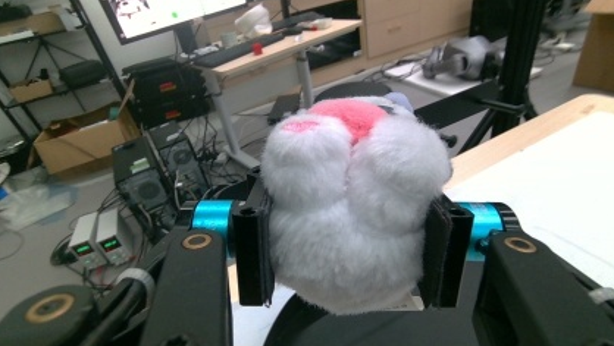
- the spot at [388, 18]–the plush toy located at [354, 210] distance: 2967 millimetres
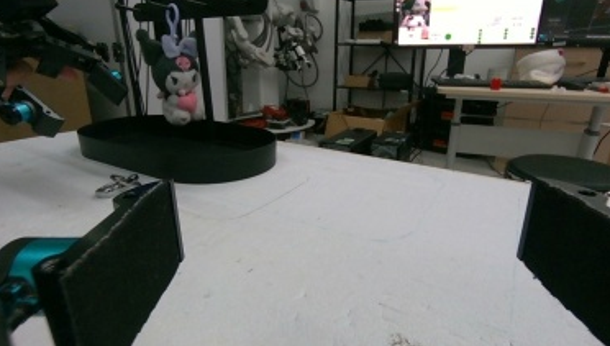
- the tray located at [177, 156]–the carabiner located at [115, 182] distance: 68 millimetres
